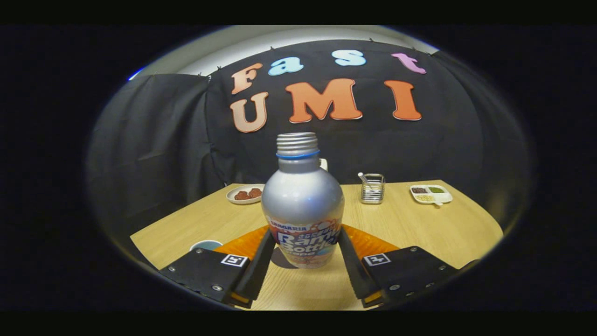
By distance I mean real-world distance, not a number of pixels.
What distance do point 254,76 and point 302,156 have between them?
98.5 cm

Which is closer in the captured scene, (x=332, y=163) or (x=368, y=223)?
(x=368, y=223)

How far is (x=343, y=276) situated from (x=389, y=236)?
16.3 cm

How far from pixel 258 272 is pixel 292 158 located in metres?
0.092

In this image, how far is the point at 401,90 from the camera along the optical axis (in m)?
0.537

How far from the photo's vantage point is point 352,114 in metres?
0.666

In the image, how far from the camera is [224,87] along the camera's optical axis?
32.23 inches

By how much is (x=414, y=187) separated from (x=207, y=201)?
0.984 meters

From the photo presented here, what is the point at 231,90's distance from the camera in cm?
81.3

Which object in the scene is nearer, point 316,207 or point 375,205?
point 316,207

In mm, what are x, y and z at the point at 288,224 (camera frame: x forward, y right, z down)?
(98, -10, 43)

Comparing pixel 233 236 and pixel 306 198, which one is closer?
pixel 306 198

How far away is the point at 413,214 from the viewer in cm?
34.2

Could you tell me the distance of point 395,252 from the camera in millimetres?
69

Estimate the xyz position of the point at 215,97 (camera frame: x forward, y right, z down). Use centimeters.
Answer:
(85.3, -66.1, -63.0)

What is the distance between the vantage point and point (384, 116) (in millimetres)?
619

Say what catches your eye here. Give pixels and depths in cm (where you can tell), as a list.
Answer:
- small metal holder [372,188]: 47.7 cm
- worktop [419,223]: 29.2 cm
- cup [205,245]
- bottle [303,205]: 9.4 cm
- white divided dish [430,193]

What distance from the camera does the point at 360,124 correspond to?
0.670 metres
